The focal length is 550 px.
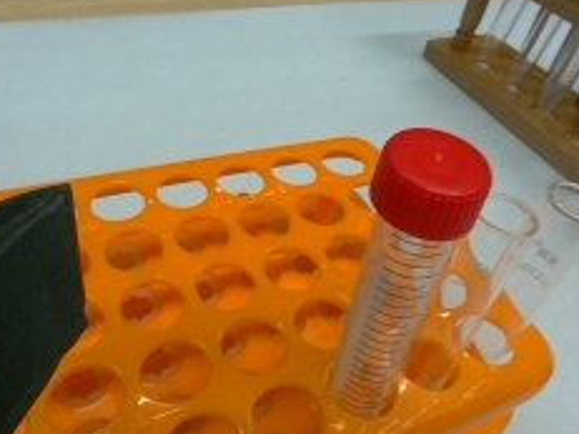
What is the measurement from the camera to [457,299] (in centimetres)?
13.7

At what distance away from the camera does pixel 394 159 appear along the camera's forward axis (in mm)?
94

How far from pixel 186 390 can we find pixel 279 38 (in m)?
0.31

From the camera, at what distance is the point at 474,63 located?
38.1 cm

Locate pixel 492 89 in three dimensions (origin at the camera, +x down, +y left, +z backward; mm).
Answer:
(-86, -136, -358)

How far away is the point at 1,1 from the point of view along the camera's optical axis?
415 mm

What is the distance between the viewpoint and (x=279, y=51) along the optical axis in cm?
38.2

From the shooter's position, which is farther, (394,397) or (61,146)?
(61,146)

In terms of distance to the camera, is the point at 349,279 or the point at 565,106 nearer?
the point at 349,279

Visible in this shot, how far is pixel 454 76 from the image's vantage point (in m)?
0.38

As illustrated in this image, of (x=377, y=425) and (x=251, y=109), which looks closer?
(x=377, y=425)

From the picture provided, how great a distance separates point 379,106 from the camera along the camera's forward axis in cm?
35.0

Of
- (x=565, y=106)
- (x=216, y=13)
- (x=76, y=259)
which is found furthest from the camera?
(x=216, y=13)

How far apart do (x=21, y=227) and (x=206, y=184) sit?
0.13m

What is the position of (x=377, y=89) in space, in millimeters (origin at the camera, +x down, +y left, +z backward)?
(-87, -60, -365)

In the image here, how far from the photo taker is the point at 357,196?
210 millimetres

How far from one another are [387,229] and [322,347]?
6.8 cm

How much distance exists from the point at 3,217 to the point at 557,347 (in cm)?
22.6

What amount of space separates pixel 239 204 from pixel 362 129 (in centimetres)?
15.6

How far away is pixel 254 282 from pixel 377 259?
69 mm

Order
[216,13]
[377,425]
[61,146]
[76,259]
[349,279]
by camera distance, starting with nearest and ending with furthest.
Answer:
[76,259] → [377,425] → [349,279] → [61,146] → [216,13]

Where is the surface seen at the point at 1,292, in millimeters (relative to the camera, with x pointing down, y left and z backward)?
(9, 35, -67)

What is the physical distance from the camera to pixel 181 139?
295 mm
